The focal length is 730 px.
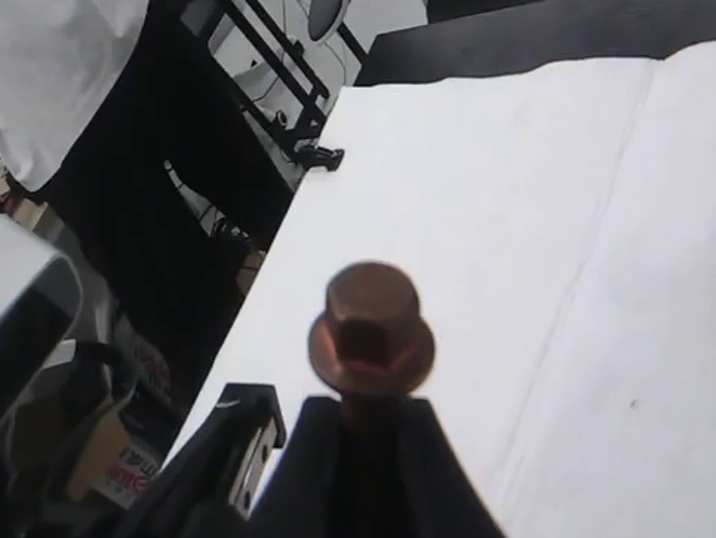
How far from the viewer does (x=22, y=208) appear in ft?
4.620

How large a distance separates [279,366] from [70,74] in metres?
0.684

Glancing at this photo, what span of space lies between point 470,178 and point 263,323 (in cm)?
23.6

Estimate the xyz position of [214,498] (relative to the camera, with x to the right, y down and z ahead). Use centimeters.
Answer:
(-3.7, 6.0, 19.6)

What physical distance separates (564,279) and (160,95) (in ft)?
3.171

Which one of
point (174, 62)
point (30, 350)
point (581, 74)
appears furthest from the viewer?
point (174, 62)

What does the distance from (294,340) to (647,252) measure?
30.6 cm

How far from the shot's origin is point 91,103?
1109 mm

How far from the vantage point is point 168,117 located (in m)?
1.269

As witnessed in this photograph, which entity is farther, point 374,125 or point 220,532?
point 374,125

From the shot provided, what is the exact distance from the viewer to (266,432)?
8.74 inches

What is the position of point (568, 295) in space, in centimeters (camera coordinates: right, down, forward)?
(12.8, 1.6, 44.3)

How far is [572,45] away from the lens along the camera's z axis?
591 mm

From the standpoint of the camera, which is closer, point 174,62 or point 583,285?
point 583,285

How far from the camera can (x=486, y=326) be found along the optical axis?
477 mm

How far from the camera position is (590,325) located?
42.2 centimetres

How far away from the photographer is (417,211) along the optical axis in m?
0.599

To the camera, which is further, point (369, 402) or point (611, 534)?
point (611, 534)

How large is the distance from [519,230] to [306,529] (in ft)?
1.433

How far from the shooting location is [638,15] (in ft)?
1.816

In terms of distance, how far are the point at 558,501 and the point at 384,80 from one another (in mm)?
514

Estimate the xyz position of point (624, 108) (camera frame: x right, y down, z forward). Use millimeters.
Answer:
(183, -110, 495)

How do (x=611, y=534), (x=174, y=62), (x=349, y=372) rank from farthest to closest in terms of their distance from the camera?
(x=174, y=62), (x=611, y=534), (x=349, y=372)
